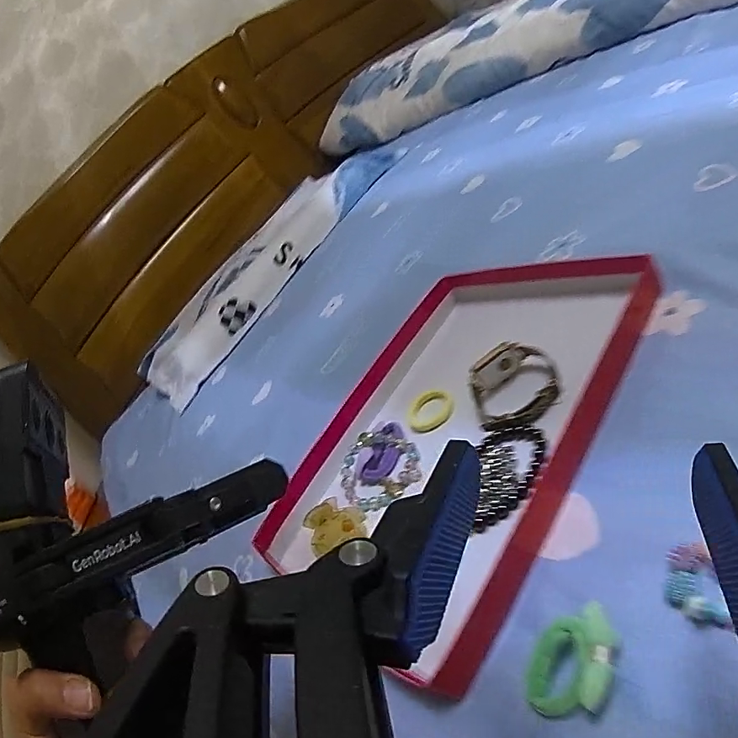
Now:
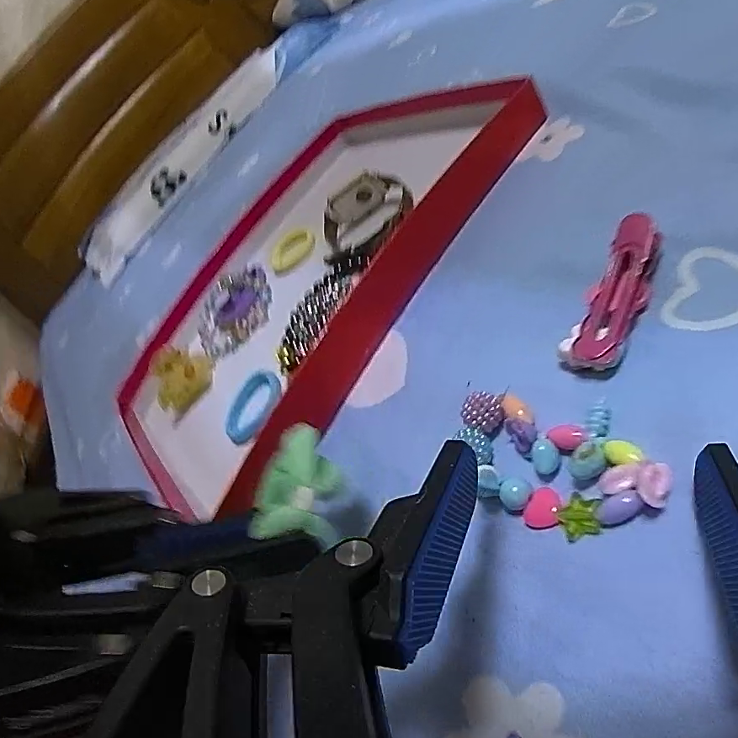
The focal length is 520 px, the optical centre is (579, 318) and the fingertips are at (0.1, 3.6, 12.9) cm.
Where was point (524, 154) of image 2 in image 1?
[651, 327]
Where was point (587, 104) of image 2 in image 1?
[700, 279]
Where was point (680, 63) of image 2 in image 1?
out of view
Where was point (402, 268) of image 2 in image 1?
[579, 441]
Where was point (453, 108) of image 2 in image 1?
[570, 278]
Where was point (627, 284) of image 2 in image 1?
out of view
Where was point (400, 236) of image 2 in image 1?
[576, 414]
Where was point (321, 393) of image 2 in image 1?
[525, 552]
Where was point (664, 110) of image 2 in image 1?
out of view
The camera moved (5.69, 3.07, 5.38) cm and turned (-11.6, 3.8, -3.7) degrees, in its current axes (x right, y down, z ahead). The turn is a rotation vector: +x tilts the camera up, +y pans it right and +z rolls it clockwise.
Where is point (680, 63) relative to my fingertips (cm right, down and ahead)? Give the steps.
Match in image 1: out of view, so can't triangulate
Depth by eye ≈ 26.4 cm
Right of the camera ≈ 5.7 cm
Down from the camera ≈ -14.4 cm
Offset = (right, down, depth) - fingertips = (5.7, -14.4, 26.4) - (0.1, 3.6, 12.9) = (5.6, -18.0, 13.5) cm
Between the fingers? no
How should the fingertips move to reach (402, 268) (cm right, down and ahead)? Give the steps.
Match in image 1: (579, 441)
Lens distortion: small
With the camera's turn undone = (579, 441) rotated by (11.6, -3.8, 3.7) degrees = (540, 332)
Shift in x = 540 - 402 = 138 px
Pixels from centre = 540 - 579 = -39 px
Depth = (focal length × move right - pixels from centre × move ahead) / shift = (520 × 5.69 - (-39) × 5.38) / 138 = (2958.8 - (-209.82)) / 138 = 3168.62 / 138 = 23.0 cm
Right of the camera ≈ -8.2 cm
Down from the camera ≈ -2.3 cm
Offset = (right, down, depth) - fingertips = (-8.2, -2.3, 23.0) - (0.1, 3.6, 12.9) = (-8.3, -5.9, 10.1) cm
Between the fingers? no
